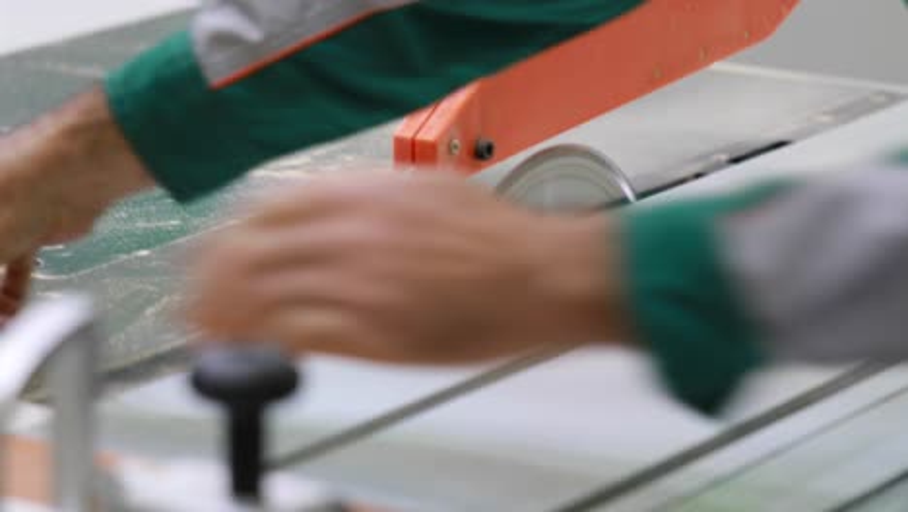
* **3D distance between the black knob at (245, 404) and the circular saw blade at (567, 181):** 1.39 m
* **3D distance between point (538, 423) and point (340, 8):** 0.29 m
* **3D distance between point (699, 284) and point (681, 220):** 0.04 m
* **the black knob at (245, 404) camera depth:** 1.47 m
